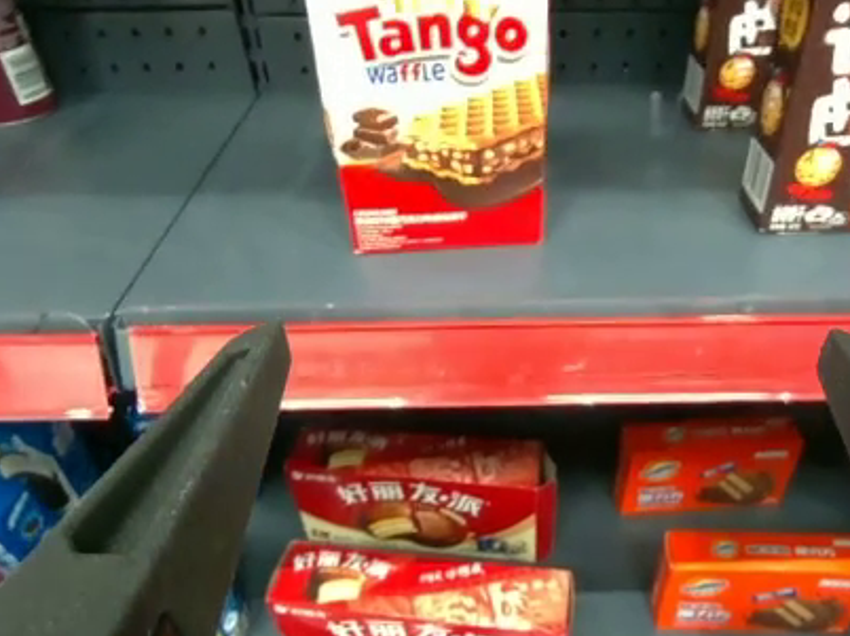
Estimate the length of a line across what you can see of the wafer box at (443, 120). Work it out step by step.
Physical size ≈ 10.4 cm
Edge pixels: (326, 120), (546, 120)
Size in the image = 546 - 326 = 220 px
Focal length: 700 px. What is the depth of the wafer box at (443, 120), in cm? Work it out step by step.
Distance from the camera = focal length * physical size / size in the image = 700 * 10.4 / 220 = 33.1 cm
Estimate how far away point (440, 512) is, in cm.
65.5
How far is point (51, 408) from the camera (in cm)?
33.5
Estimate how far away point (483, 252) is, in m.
0.37
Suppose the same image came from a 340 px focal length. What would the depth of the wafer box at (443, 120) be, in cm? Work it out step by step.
Distance from the camera = focal length * physical size / size in the image = 340 * 10.4 / 220 = 16.1 cm
